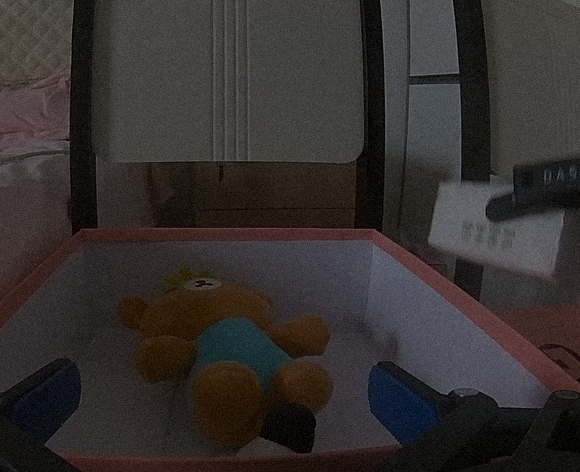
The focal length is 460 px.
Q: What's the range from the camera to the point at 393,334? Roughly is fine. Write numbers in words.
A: sixteen inches
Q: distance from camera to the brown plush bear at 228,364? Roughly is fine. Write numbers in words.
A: eleven inches
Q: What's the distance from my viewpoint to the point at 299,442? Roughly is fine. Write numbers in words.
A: nine inches
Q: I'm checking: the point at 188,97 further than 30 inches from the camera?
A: nope
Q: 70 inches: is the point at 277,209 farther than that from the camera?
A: nope
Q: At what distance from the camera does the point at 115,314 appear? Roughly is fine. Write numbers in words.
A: seventeen inches
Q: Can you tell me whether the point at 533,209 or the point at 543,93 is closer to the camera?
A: the point at 533,209
